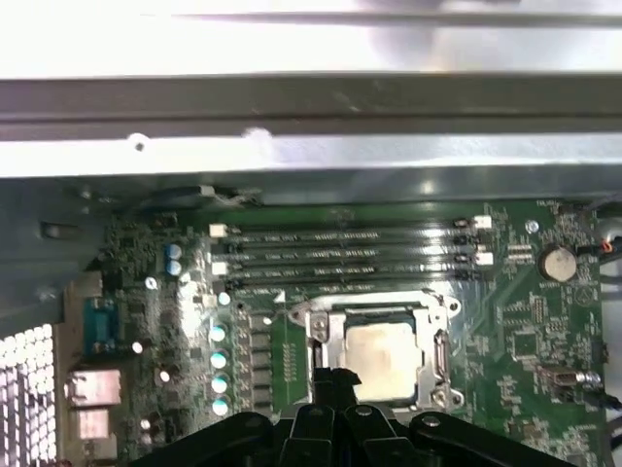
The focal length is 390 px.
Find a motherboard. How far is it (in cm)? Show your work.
Pixel: (459, 306)
Opposite edges: (84, 332), (601, 333)
Span in pixels = sqrt((601 - 84)**2 + (333 - 332)**2) = 517 px
Real span ~ 30.4 cm
Depth = focal length * real span / span in pixels = 390 * 30.4 / 517 = 22.9 cm
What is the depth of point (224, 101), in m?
0.08
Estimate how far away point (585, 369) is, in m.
0.24
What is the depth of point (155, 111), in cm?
7.5
